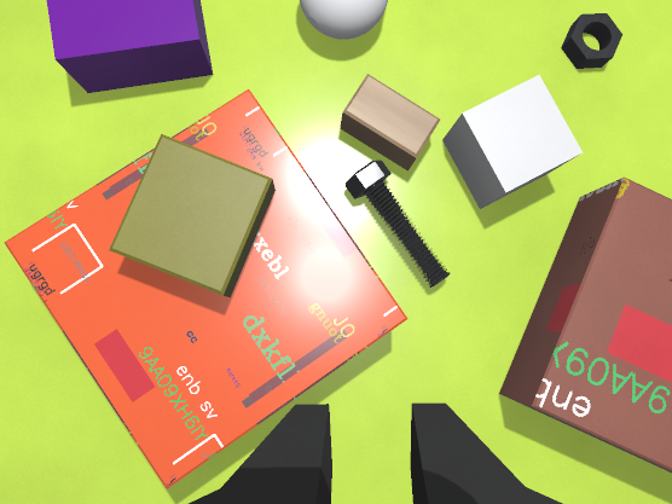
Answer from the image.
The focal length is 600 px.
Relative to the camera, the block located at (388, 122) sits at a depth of 22.5 cm.
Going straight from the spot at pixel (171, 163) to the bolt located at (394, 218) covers 8.9 cm.
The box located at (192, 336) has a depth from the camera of 19.5 cm.
